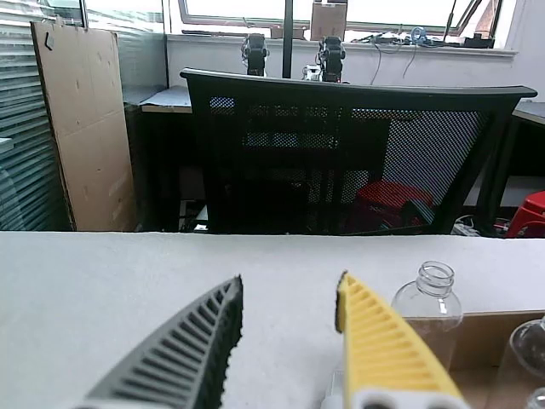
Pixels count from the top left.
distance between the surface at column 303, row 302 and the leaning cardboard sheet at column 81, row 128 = 91 centimetres.
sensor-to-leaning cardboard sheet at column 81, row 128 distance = 103 centimetres.
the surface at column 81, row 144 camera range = 103 centimetres.
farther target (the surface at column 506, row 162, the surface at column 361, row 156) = The surface at column 506, row 162.
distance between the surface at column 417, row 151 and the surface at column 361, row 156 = 8 centimetres.
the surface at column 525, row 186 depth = 208 centimetres.
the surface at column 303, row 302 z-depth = 37 centimetres.
